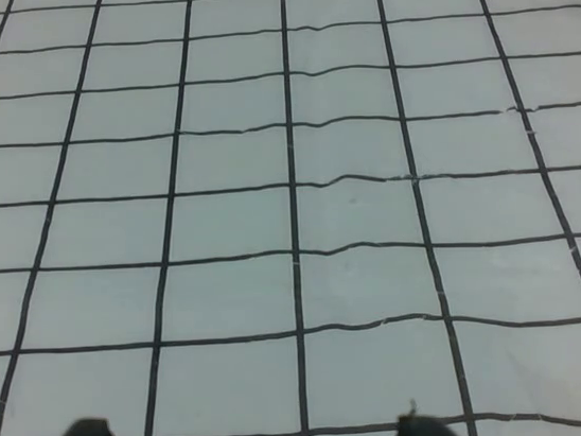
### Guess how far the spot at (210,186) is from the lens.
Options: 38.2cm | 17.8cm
38.2cm

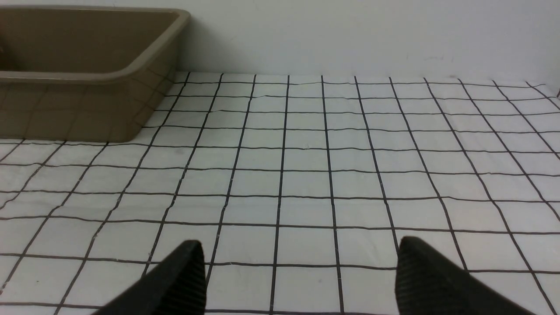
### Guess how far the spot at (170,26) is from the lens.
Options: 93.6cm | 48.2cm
48.2cm

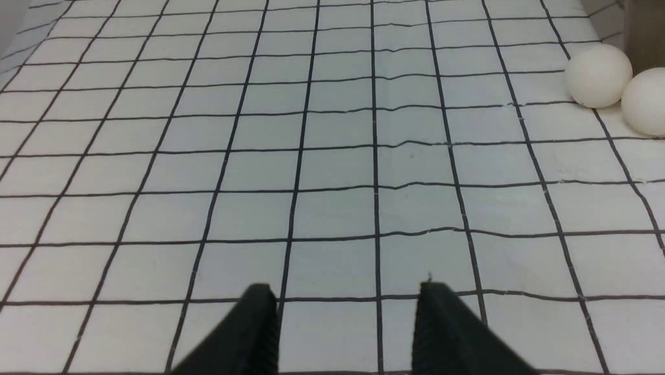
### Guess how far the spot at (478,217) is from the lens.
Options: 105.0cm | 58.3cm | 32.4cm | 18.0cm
32.4cm

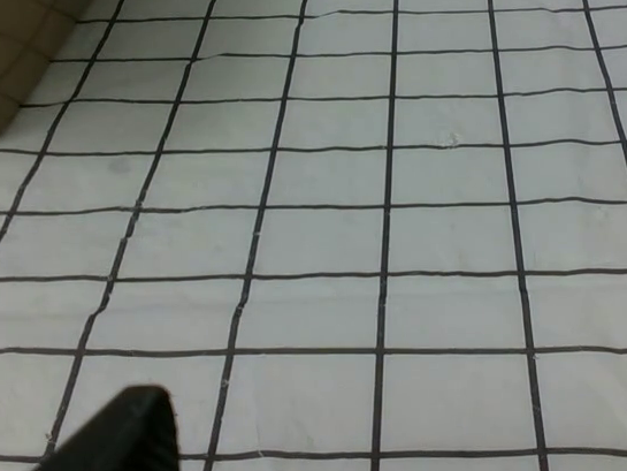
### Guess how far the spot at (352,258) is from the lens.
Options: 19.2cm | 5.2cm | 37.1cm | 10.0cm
37.1cm

